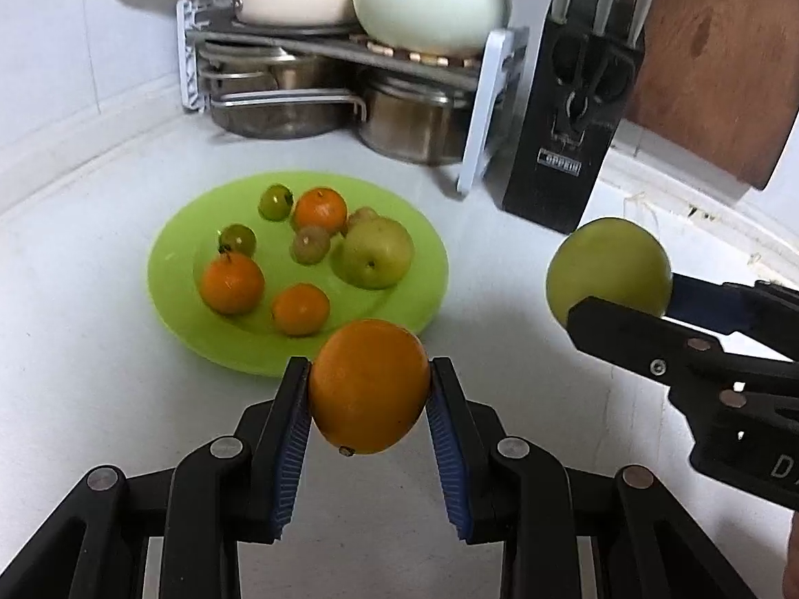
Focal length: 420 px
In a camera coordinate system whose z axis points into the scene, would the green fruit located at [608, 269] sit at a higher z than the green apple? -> no
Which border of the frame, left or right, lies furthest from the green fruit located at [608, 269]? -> left
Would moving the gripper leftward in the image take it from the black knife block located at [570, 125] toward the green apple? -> yes
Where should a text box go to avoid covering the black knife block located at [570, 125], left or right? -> left
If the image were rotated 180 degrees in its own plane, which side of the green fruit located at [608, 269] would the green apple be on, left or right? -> right
